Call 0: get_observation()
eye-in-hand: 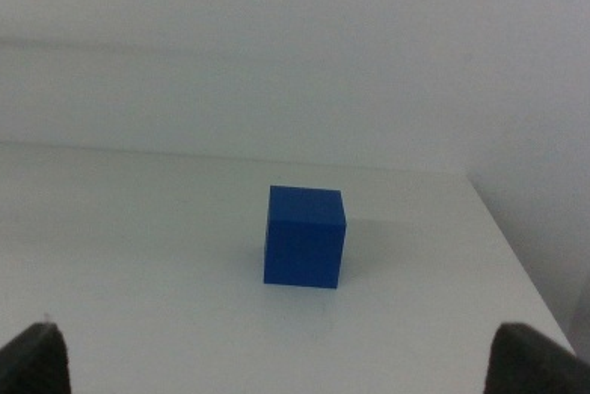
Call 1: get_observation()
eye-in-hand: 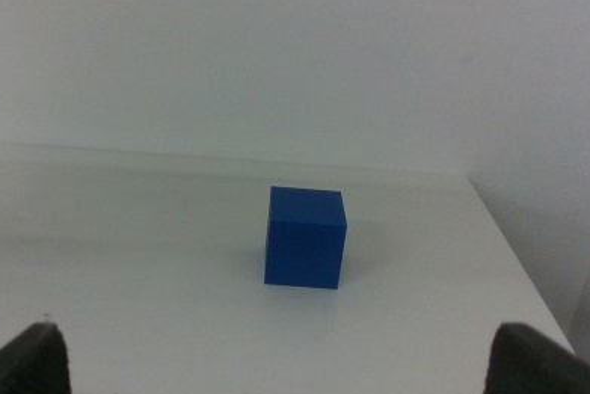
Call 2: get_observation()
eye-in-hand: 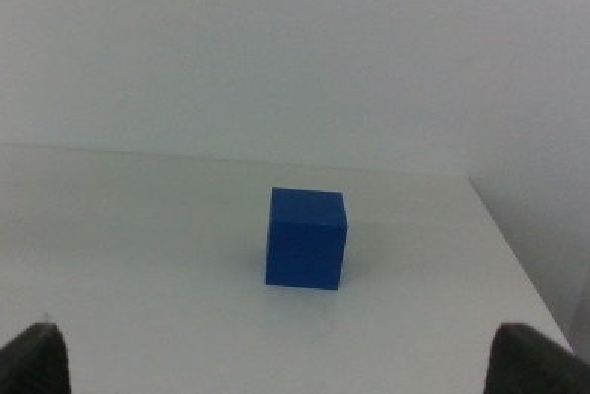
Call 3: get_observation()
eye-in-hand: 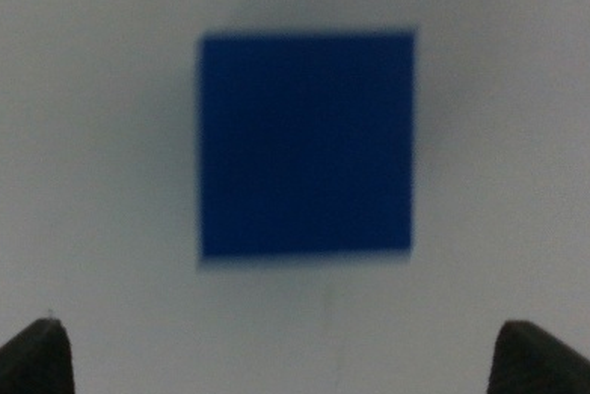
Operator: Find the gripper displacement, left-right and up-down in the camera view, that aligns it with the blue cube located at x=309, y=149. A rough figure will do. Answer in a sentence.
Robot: Along its own axes, the gripper should go toward the blue cube located at x=309, y=149 by 0 inches to the right and 1 inch up.
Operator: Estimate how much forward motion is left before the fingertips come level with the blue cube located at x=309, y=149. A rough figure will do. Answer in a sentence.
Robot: In the gripper's forward direction, the gap from the tips to the blue cube located at x=309, y=149 measures 2 inches.
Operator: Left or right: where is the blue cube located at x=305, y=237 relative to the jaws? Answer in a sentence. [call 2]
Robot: With respect to the fingers, the blue cube located at x=305, y=237 is located on the right.
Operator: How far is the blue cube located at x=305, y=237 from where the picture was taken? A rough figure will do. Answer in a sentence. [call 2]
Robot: Along the camera's viewing axis, the blue cube located at x=305, y=237 is 17 inches out.
